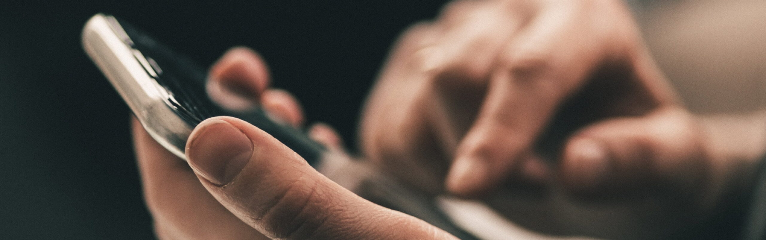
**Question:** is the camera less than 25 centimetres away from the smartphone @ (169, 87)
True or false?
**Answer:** True

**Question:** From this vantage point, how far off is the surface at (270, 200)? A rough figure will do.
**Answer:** Its depth is about 15 centimetres.

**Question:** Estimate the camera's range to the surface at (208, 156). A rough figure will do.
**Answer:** Looks like 15 centimetres.

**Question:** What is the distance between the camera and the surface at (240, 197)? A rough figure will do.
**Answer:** Looks like 15 centimetres.

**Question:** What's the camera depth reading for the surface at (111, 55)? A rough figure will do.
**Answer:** I'd say 17 centimetres.

